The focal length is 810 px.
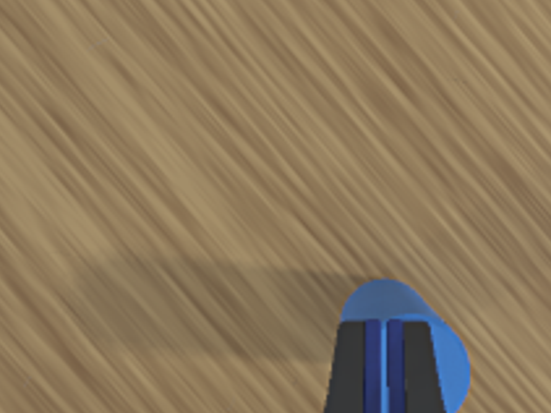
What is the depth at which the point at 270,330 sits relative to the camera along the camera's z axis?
10.77 inches

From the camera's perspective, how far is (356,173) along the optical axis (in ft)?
0.887

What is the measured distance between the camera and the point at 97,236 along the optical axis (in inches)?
10.80

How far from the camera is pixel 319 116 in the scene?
0.270m
